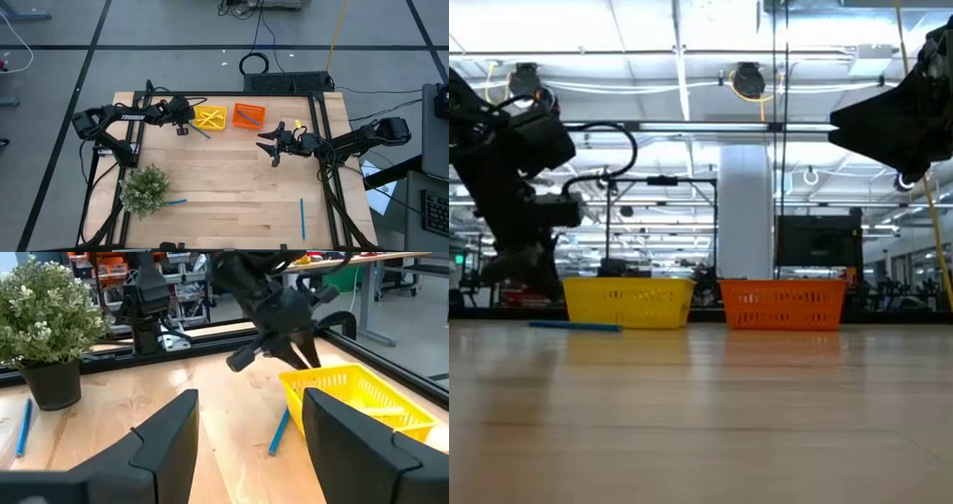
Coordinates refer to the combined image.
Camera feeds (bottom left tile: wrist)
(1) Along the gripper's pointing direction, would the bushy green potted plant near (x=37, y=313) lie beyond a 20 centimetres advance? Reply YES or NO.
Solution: YES.
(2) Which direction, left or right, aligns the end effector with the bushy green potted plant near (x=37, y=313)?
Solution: Left, no doubt.
